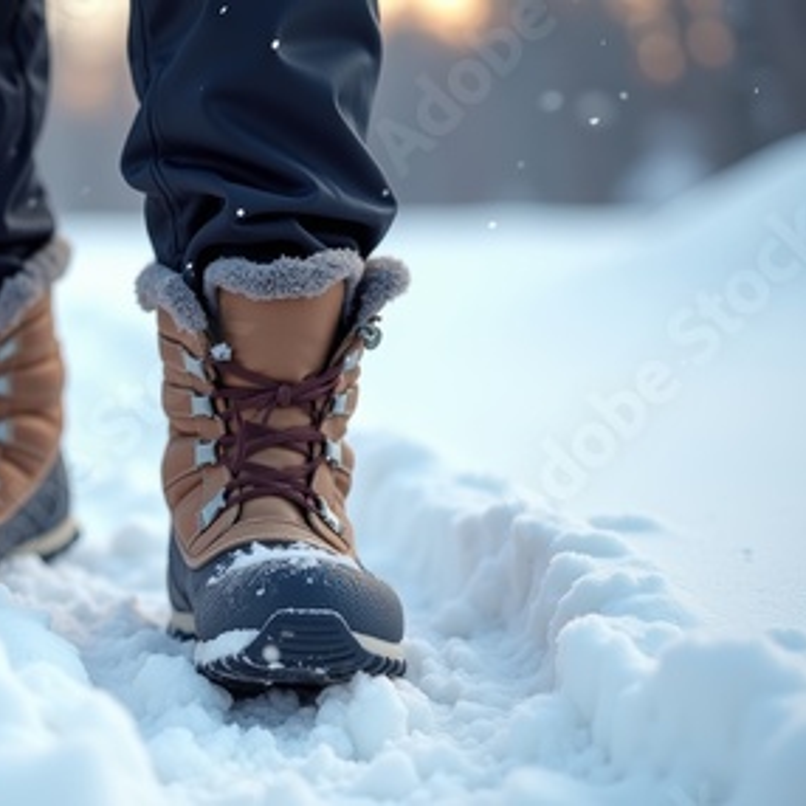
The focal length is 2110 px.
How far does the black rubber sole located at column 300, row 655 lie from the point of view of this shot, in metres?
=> 1.165 metres.
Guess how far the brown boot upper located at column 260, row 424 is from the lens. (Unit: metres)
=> 1.272 metres.
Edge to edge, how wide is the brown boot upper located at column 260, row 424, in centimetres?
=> 10.7 centimetres.
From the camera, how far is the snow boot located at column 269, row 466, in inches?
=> 50.1 inches.
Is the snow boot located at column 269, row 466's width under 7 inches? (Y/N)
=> Y.
